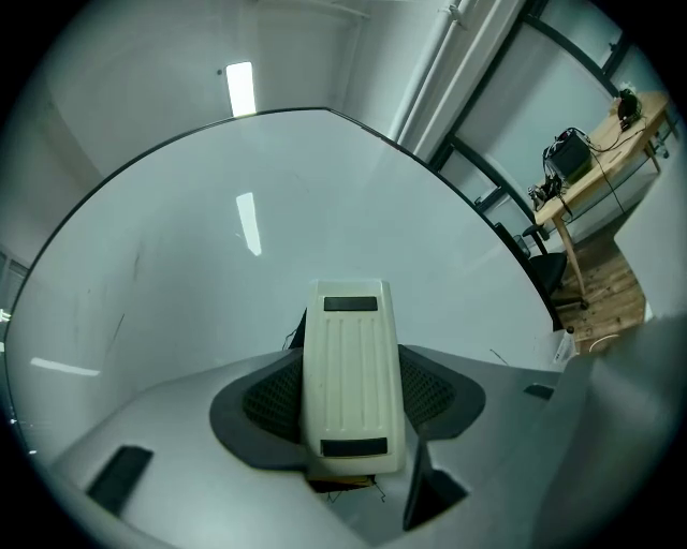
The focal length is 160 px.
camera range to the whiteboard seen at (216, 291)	10.6 cm
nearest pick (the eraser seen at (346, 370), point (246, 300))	the eraser seen at (346, 370)
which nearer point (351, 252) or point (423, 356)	point (423, 356)
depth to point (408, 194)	22.6 cm
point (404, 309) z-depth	14.0 cm
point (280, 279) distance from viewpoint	12.4 cm
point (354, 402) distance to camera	6.6 cm
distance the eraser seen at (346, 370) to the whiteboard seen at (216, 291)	11.2 cm
